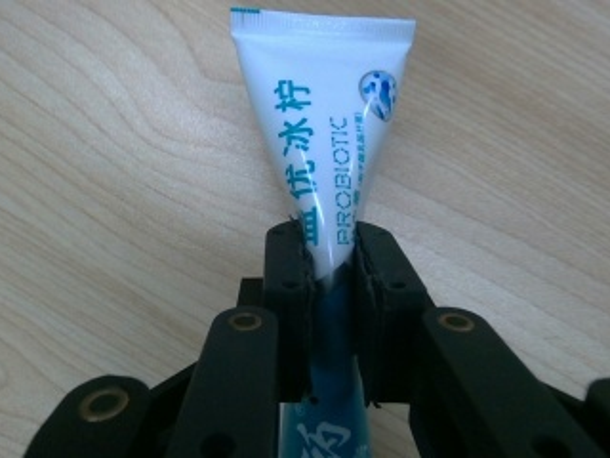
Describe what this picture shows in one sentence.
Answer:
A black gripper is pinching a white and teal toothpaste tube, printed with Chinese characters and the word PROBIOTIC, above a light wood-grain surface.
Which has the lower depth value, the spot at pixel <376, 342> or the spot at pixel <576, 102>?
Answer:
spot at pixel <376, 342>
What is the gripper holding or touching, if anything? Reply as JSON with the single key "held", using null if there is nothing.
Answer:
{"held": "white and teal toothpaste tube"}
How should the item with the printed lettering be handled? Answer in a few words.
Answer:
Gently, without squeezing hard.
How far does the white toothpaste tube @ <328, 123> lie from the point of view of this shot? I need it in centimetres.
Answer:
8.3
